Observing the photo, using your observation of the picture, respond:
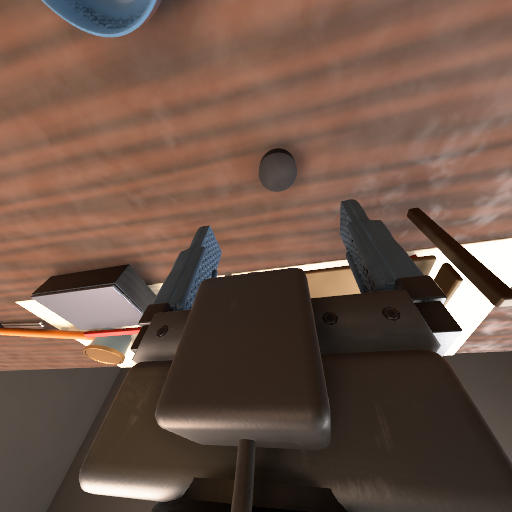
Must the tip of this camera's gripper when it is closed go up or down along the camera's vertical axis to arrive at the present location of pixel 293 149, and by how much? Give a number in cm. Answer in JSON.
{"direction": "up", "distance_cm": 10.1}

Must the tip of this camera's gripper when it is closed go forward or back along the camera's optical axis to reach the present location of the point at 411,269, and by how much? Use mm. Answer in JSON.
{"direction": "back", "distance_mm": 73}

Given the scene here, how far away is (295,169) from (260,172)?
0.129 ft

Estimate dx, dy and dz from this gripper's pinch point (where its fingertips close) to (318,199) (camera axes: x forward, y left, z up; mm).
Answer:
(114, -69, 54)

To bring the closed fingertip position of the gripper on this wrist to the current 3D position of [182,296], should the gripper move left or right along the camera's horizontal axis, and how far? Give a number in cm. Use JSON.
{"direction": "left", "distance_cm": 5.2}

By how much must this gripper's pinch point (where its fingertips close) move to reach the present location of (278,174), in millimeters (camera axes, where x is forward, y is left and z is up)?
(70, -11, 70)

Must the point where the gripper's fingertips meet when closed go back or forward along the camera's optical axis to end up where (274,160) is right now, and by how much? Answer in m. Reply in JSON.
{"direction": "forward", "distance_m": 0.064}

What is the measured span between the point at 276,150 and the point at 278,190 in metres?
0.043

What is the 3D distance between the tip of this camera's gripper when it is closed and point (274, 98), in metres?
0.145

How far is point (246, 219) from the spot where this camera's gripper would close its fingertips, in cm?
14.7

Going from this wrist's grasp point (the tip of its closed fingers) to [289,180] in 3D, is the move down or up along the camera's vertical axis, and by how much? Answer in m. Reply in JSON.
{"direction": "up", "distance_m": 0.066}

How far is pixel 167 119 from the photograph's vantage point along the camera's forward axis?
0.221 metres

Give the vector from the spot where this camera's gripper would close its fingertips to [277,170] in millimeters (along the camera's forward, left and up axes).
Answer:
(67, -9, 73)

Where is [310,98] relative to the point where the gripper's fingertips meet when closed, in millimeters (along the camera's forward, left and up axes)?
(46, -40, 136)

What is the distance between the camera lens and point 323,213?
283mm

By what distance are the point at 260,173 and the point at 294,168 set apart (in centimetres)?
3.8

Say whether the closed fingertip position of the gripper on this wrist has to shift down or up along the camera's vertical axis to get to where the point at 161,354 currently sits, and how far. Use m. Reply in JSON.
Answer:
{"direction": "down", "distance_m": 0.054}

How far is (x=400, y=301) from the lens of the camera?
0.210ft

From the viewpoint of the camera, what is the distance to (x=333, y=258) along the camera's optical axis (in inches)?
13.18

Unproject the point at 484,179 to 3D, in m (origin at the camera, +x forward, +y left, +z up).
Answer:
(0.241, -0.270, 0.091)
